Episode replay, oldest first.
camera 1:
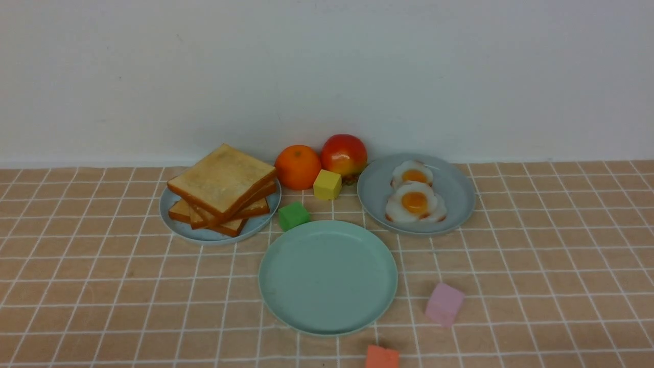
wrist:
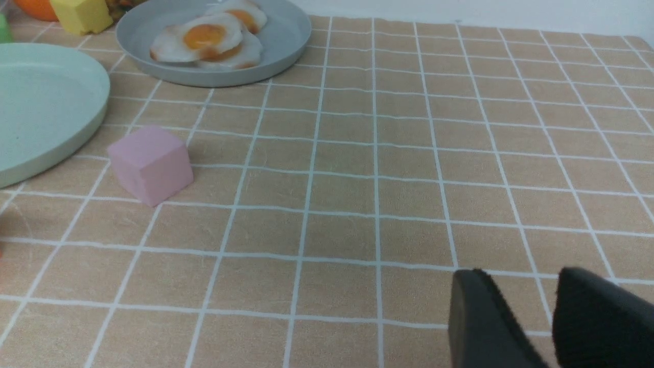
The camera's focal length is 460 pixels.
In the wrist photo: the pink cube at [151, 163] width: 2 inches.
